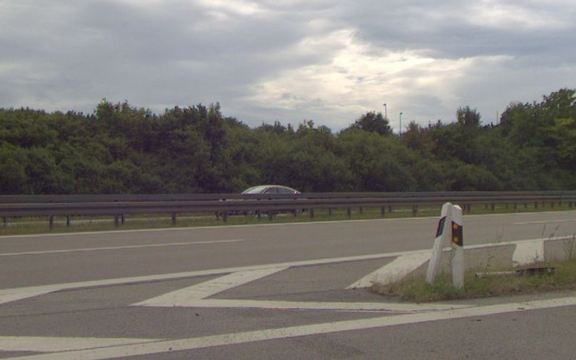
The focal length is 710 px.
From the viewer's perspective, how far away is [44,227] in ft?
55.1

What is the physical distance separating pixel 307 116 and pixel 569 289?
58579 mm

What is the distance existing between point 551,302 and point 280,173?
41585 mm

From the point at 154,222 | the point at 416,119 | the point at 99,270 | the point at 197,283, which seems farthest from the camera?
the point at 416,119

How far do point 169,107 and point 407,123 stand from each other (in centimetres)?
2958

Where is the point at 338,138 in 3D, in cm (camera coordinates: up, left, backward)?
(348, -413, -6153)

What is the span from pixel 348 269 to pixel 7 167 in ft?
93.5

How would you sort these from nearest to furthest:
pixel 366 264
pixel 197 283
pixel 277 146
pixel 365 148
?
pixel 197 283 < pixel 366 264 < pixel 277 146 < pixel 365 148

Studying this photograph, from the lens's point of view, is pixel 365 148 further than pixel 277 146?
Yes

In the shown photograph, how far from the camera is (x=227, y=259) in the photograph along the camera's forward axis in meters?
11.2

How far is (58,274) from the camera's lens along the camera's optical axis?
365 inches

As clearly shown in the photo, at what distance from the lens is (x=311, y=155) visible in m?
52.9

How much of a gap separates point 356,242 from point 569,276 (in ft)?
16.5

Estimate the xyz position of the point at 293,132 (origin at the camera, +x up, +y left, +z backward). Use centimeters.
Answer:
(417, -33, -6458)

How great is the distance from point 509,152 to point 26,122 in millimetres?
52371

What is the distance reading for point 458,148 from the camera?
72994 mm

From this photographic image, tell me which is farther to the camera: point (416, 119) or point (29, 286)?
point (416, 119)

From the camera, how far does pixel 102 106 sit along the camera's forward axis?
46.8 meters

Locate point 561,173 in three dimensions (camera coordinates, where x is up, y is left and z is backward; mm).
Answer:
(704, -29170, -80854)

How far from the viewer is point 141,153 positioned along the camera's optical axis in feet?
146

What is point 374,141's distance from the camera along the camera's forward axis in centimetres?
6502

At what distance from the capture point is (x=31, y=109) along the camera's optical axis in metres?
42.3

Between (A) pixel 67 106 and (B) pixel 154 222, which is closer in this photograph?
(B) pixel 154 222
